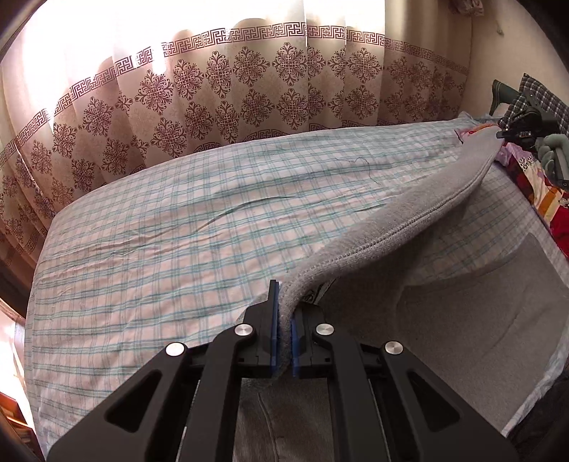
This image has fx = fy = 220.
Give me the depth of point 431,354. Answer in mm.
Close to 192 mm.
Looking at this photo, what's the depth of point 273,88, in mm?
About 629 mm.
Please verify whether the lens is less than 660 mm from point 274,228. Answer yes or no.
Yes
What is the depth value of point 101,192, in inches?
15.6 in, roughly.
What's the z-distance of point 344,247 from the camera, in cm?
Somewhere near 10.3 cm.
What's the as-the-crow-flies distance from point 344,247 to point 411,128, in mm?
roughly 662 mm
